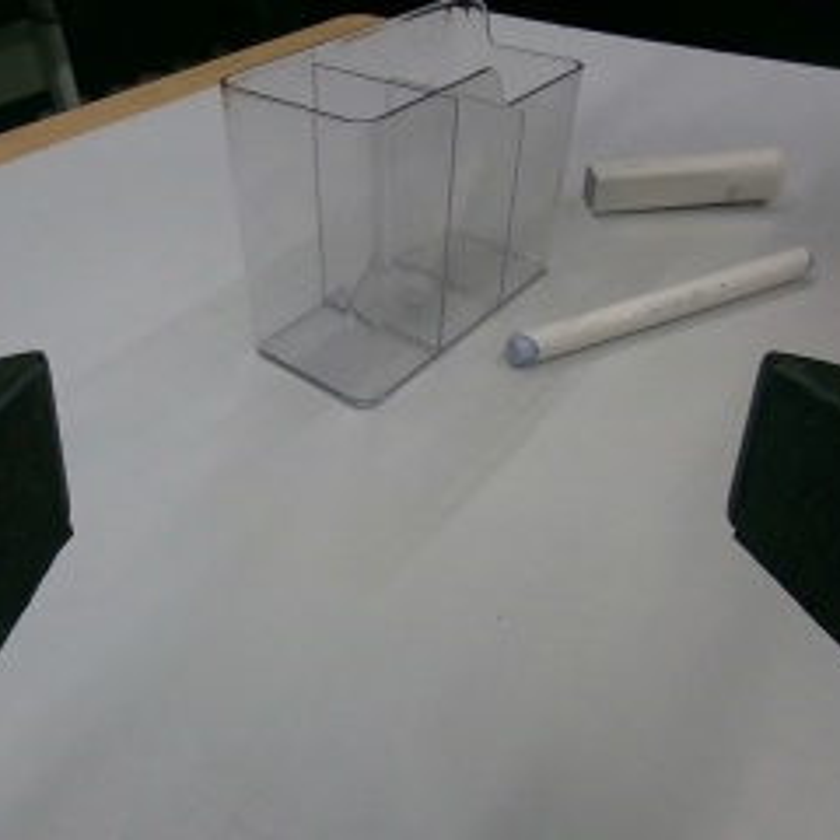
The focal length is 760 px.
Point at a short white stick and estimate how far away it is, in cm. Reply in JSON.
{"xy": [680, 176], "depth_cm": 35.8}
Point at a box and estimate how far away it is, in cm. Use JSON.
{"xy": [397, 194], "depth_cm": 22.4}
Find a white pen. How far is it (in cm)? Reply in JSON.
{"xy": [659, 306], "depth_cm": 29.4}
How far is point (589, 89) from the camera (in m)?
0.50
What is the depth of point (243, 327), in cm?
31.1
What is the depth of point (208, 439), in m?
0.26
